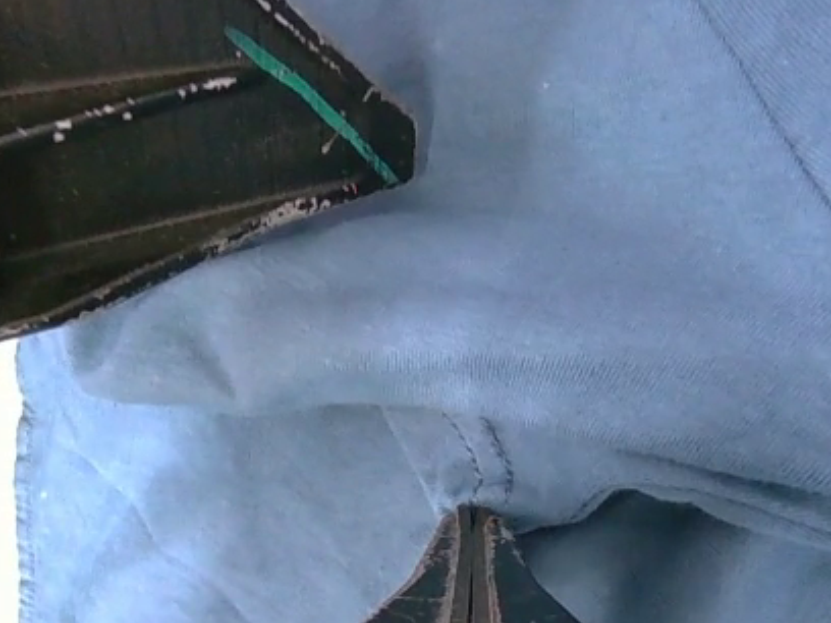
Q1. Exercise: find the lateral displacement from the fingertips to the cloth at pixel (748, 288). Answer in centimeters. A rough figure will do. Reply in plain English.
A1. 4 cm to the right, approximately.

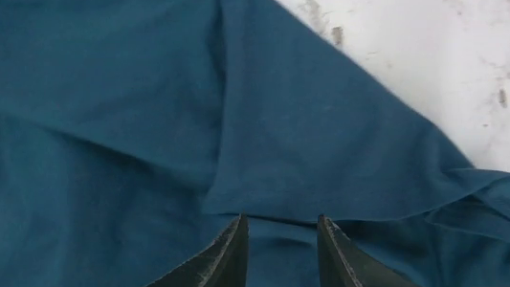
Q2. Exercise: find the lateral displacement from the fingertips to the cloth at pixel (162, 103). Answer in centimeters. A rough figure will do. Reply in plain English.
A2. 7 cm to the left, approximately.

